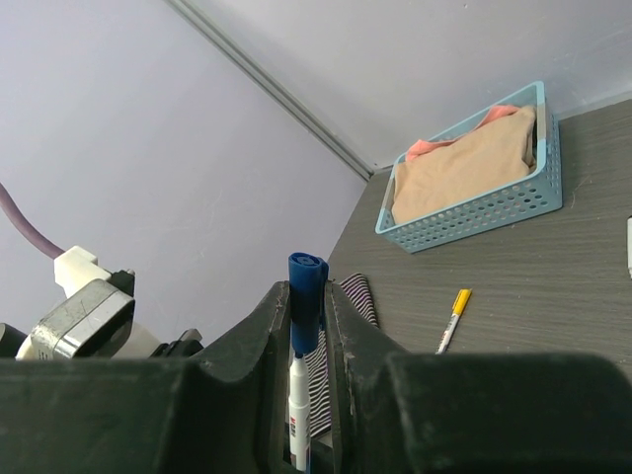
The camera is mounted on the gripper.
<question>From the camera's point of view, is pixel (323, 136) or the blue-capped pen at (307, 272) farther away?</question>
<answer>pixel (323, 136)</answer>
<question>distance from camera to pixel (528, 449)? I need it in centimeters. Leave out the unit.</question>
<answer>2.9</answer>
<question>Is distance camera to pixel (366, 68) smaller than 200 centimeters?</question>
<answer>yes</answer>
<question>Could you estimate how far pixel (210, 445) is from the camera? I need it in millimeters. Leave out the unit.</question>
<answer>46</answer>
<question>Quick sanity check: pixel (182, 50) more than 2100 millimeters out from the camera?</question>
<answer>no</answer>
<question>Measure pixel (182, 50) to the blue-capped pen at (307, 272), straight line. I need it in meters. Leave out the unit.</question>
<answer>0.893</answer>
